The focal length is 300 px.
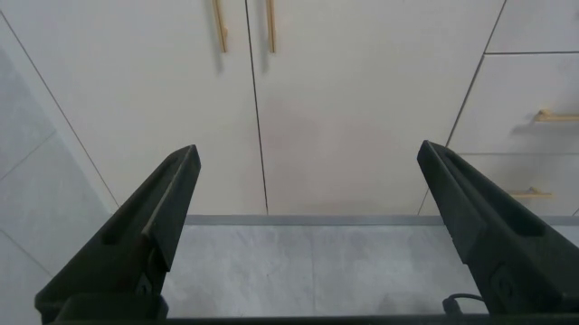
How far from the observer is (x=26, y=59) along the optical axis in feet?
1.65

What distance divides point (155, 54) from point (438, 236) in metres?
0.81

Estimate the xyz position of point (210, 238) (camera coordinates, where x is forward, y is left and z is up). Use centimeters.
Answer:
(82.3, 22.3, -20.4)

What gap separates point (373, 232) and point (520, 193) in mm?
362

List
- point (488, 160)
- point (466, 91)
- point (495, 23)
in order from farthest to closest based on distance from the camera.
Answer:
point (488, 160), point (466, 91), point (495, 23)

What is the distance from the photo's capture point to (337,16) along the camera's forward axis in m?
0.45

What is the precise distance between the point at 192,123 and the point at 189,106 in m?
0.04

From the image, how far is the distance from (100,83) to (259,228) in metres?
0.52

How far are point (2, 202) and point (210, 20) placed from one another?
473mm

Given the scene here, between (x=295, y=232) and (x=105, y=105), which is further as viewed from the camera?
(x=295, y=232)

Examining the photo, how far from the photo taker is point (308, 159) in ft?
2.11

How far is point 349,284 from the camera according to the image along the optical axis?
72.8cm

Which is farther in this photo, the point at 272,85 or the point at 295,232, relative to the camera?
the point at 295,232

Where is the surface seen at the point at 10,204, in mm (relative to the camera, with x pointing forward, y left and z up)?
(514, 493, -69)

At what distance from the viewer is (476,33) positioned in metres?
0.47

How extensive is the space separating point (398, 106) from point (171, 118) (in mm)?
435

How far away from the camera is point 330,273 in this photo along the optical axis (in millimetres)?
751

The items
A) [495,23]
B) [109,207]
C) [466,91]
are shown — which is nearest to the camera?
[495,23]

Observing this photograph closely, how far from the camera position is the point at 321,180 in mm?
684

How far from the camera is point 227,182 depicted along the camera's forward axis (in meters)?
0.69

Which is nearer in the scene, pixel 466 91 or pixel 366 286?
pixel 466 91

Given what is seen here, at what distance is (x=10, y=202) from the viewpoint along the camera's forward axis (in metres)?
0.51

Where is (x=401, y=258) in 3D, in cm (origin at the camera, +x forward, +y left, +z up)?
(77.3, -28.9, -24.4)
